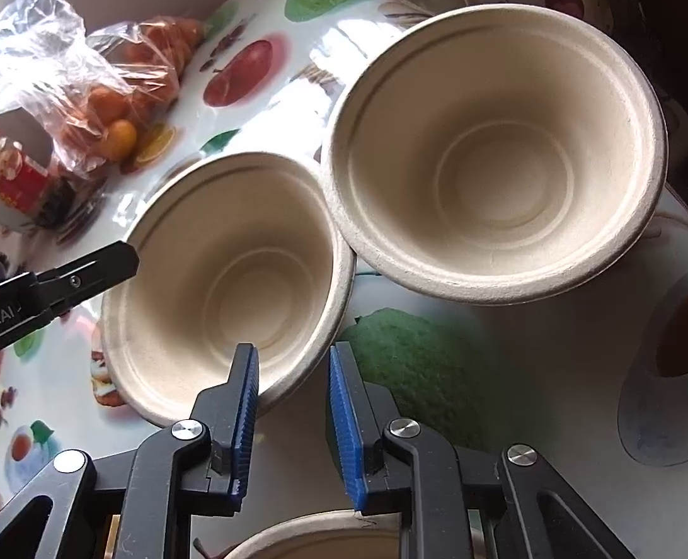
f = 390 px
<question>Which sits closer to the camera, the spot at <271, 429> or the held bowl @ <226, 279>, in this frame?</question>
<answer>The spot at <271, 429></answer>
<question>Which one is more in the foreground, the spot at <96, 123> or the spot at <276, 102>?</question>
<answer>The spot at <276, 102></answer>
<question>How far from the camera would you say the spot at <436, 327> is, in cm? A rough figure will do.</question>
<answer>16 cm</answer>
